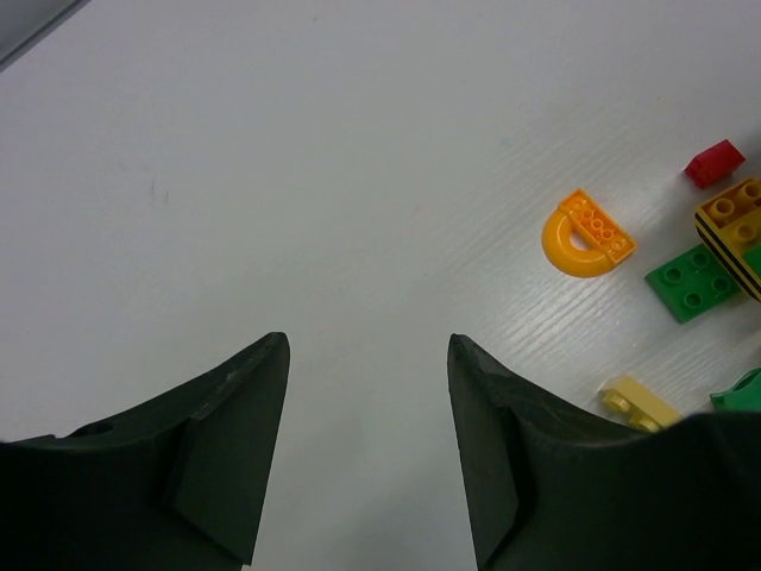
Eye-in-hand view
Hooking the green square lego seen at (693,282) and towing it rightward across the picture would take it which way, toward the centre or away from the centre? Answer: away from the centre
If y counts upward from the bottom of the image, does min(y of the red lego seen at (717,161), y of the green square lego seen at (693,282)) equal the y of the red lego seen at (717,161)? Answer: no
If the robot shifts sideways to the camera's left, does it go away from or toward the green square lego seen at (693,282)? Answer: away from
